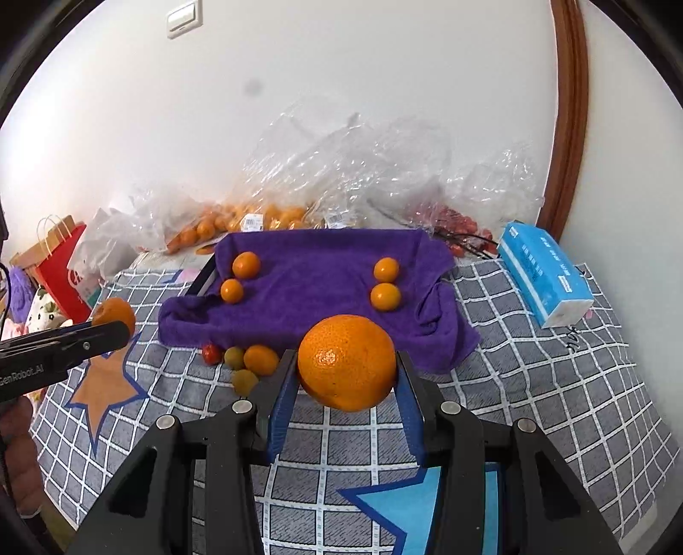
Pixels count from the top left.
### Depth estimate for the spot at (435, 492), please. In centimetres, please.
15.4 cm

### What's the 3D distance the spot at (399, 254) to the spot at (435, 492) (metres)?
0.309 m

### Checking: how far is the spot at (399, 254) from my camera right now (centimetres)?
37.8 cm

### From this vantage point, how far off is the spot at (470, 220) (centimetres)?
41.2 cm

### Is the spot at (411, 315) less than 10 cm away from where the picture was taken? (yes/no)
No

